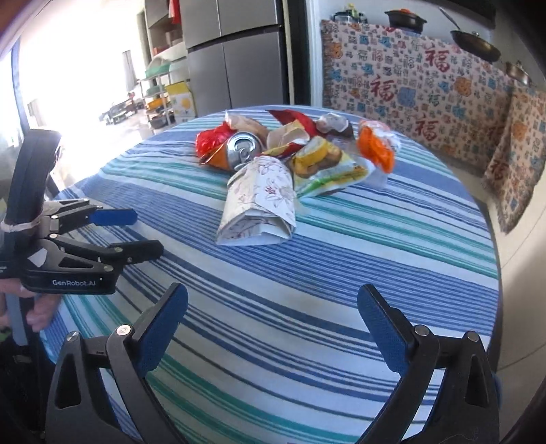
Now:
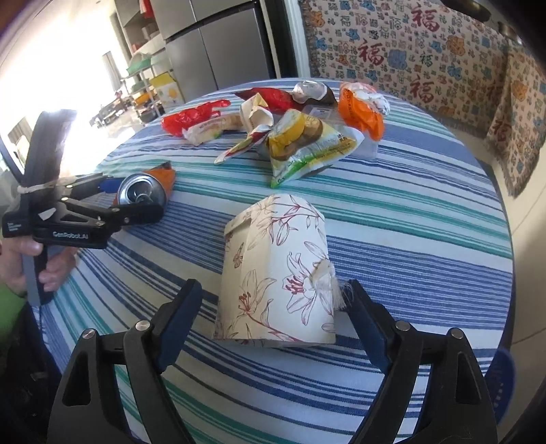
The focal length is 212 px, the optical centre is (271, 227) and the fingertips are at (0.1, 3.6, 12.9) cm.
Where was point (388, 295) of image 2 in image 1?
[392, 298]
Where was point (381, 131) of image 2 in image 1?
[391, 165]
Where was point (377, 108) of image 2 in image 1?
[390, 145]
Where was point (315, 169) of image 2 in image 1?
[330, 189]
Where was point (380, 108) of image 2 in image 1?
[393, 146]
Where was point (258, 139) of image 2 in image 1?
[285, 157]
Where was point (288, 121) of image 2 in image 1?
[314, 146]
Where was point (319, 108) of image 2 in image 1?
[339, 139]
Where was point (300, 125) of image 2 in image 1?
[324, 151]
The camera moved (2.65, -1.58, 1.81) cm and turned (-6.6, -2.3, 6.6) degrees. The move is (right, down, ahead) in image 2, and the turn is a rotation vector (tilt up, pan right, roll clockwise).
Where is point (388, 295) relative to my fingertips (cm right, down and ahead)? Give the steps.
Same point in image 1: (392, 298)
Lens distortion: large, but it mostly cancels out here
With the camera's turn undone = (392, 298) rotated by (6.6, 2.3, -6.6) degrees = (406, 259)
Parallax in y = 259 - 295 = -36 px
Pixels from centre = 259 - 227 = 32 px
Depth = (focal length · move down - pixels from centre · move ahead) / parallax = (212 · (-1.58) - 32 · 1.81) / (-36) = (-334.96 - 57.92) / (-36) = -392.88 / (-36) = 10.9 cm
Right of the camera ≈ 7.1 cm
Down from the camera ≈ 4.1 cm
From the fingertips = (right, down, depth) - fingertips = (7.1, 4.1, 10.9) - (0.1, 3.6, 12.9) = (7.0, 0.5, -2.0) cm
Between the fingers? no
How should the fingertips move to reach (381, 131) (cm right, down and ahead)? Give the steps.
Same point in image 1: (391, 165)
Lens distortion: too large to triangulate
Depth ≈ 15.0 cm
Right of the camera ≈ 9.4 cm
Down from the camera ≈ -8.2 cm
From the fingertips = (right, down, depth) - fingertips = (9.4, -8.2, 15.0) - (0.1, 3.6, 12.9) = (9.3, -11.8, 2.1) cm
Between the fingers? no
